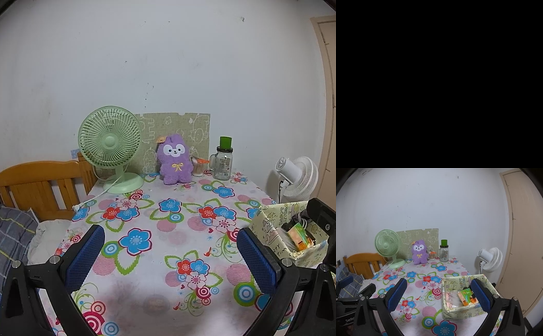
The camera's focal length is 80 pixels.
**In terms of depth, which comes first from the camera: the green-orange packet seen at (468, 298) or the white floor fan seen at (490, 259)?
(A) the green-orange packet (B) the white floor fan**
A

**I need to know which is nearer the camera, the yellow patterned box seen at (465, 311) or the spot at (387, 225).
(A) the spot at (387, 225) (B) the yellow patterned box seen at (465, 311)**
B

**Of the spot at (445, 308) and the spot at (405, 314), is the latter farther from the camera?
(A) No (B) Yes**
B

